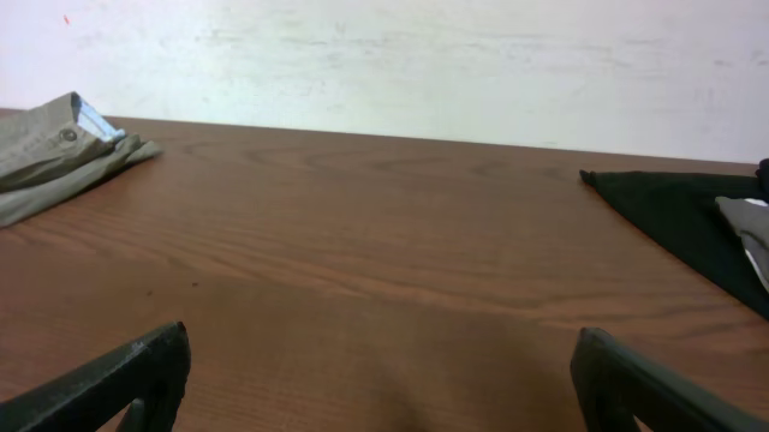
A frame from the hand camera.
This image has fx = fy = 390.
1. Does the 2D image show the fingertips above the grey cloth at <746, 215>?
No
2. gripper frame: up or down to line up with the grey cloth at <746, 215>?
Down
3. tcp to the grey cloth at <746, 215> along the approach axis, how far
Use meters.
0.263 meters
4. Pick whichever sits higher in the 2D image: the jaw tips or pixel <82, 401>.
The jaw tips
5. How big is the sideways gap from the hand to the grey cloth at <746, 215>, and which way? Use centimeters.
Right: 34.4 centimeters
